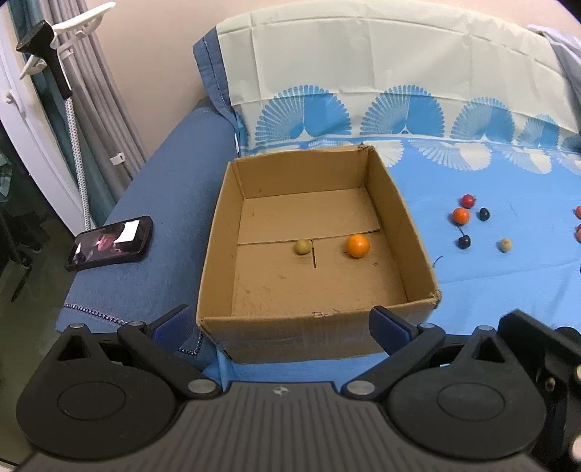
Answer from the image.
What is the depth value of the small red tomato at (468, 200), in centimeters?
49
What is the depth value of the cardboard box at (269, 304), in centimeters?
41
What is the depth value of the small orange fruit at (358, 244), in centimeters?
43
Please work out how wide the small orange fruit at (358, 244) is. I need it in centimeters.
4
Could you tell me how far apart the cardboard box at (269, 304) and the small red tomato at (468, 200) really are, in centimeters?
48
